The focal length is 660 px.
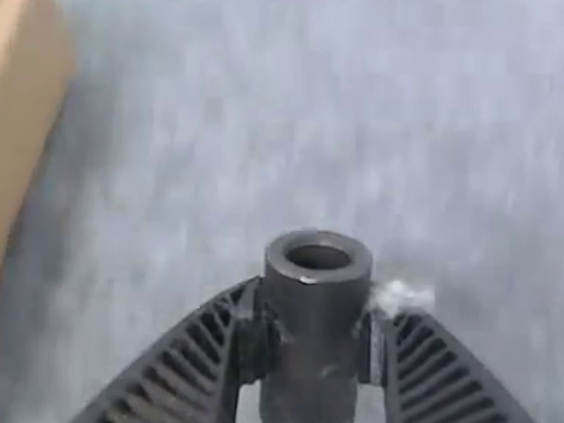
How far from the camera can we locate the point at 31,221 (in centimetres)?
18.6

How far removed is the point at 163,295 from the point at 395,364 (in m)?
0.086

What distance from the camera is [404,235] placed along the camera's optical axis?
187 mm

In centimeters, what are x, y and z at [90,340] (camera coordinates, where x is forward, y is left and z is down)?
(16.8, 4.6, 3.1)

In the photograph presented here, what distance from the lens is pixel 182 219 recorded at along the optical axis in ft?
0.617

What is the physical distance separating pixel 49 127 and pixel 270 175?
0.208ft

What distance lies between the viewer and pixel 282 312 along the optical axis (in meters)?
0.111

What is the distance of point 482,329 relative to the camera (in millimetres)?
172

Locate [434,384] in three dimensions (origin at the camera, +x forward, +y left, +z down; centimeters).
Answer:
(9.7, -2.2, 2.6)

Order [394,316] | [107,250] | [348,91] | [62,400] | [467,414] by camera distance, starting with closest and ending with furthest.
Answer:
[467,414], [394,316], [62,400], [107,250], [348,91]

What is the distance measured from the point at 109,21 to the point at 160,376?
0.530 feet

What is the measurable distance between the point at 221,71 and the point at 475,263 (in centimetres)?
10.2

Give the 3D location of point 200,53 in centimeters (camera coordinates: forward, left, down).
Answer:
(22.3, 2.7, -5.2)

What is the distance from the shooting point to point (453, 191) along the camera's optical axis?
19.7 cm

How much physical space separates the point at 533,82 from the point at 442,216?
7.0cm

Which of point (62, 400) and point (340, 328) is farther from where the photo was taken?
point (62, 400)

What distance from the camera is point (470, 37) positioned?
234 millimetres

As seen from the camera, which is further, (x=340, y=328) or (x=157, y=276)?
(x=157, y=276)

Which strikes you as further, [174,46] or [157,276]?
[174,46]

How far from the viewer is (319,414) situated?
0.117m

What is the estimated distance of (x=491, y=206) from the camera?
0.194m

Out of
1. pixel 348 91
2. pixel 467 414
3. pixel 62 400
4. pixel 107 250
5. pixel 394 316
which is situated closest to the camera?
pixel 467 414
